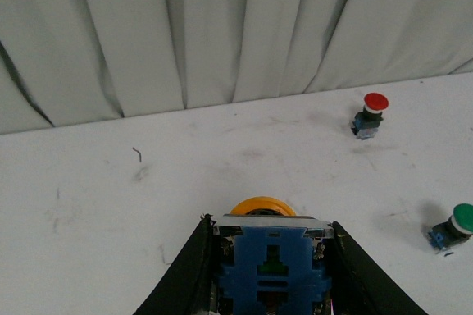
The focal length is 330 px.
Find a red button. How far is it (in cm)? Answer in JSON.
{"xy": [375, 101], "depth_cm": 50.7}
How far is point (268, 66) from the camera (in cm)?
52.1
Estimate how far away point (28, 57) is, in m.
0.42
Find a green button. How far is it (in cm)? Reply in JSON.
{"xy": [471, 220], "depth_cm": 37.7}
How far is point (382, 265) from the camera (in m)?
0.41
